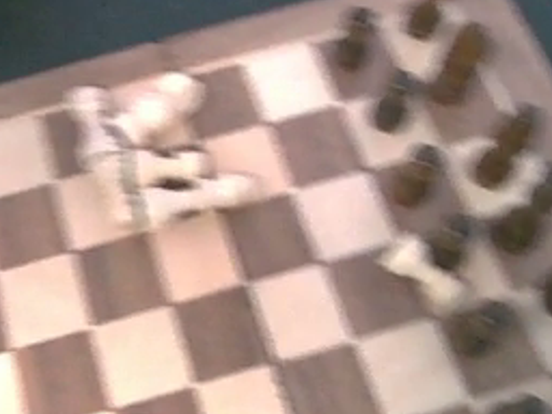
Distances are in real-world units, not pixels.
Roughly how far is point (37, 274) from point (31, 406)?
4.9 centimetres

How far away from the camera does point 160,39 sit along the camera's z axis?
14.99 inches

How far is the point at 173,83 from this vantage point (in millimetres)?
325

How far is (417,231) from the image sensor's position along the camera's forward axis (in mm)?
323

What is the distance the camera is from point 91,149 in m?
0.311

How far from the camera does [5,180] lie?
319mm

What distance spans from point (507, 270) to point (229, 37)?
0.141 m

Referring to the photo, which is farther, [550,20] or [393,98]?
[550,20]

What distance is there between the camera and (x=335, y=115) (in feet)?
1.119

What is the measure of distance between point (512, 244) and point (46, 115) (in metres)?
0.182

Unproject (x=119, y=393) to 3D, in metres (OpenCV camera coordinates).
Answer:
(-0.054, 0.065, 0.288)

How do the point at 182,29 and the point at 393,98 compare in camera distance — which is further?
the point at 182,29

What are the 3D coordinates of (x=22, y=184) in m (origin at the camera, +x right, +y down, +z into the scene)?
(-0.098, -0.009, 0.318)

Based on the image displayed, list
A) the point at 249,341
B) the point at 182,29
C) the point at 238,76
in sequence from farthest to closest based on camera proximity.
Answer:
the point at 182,29 → the point at 238,76 → the point at 249,341

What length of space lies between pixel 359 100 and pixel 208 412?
0.451 ft

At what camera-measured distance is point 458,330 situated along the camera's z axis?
0.984 feet

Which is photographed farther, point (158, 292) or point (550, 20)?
point (550, 20)

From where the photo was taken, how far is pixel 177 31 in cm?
38.4

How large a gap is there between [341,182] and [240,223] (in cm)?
4.2

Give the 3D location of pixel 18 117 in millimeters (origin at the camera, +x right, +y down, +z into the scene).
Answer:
(-104, -36, 330)

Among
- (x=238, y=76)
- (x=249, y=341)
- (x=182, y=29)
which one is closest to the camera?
(x=249, y=341)

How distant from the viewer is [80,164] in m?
0.323

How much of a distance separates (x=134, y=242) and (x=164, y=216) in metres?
0.017
